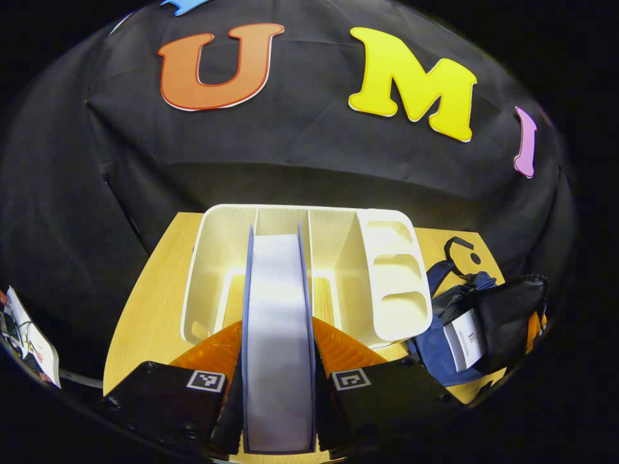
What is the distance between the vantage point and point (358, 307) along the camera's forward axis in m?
0.298

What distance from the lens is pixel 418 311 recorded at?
259 mm

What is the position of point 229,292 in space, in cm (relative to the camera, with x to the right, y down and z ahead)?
(-14.5, 12.9, 34.4)

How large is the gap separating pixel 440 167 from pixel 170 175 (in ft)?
2.398

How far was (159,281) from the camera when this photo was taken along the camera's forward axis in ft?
1.103

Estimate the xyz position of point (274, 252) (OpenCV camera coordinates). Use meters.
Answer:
(-0.026, 0.018, 0.153)

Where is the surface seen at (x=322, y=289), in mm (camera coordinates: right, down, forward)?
(29, 134, 409)

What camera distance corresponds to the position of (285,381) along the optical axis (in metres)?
0.079

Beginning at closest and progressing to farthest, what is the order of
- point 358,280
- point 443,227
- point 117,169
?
1. point 358,280
2. point 117,169
3. point 443,227

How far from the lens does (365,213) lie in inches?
13.18

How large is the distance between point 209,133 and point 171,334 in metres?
0.497

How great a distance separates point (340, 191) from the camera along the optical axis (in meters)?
0.502

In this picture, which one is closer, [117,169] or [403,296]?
[403,296]

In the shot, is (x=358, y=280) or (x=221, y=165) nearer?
(x=358, y=280)

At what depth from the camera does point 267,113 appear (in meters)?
0.364

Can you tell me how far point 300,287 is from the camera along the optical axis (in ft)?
0.433

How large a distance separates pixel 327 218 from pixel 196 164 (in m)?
0.361

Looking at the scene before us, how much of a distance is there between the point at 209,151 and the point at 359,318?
0.500 meters

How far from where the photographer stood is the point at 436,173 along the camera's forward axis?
455 mm

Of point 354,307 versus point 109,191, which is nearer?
point 354,307

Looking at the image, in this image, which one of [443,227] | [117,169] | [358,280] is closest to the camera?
[358,280]

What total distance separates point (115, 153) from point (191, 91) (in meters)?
0.323

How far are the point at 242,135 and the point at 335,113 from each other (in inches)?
8.40
